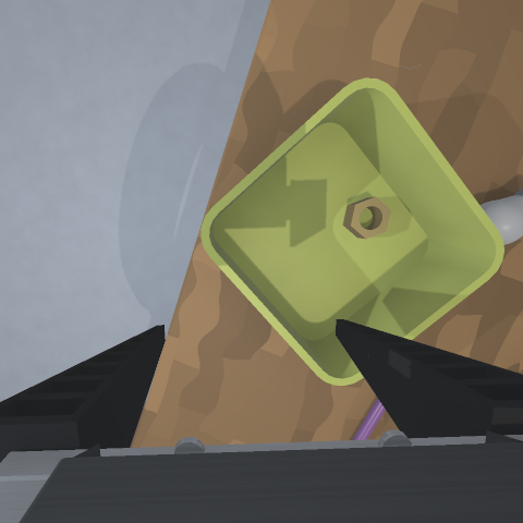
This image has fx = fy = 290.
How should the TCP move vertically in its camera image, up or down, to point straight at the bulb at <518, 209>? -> Up, in its own frame.
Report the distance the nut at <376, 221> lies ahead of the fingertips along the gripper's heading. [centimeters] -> About 8.7 cm.
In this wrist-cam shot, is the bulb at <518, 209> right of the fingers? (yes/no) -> Yes
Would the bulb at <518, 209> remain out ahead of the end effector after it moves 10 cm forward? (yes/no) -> No
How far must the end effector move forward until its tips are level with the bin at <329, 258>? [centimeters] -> 9.3 cm.
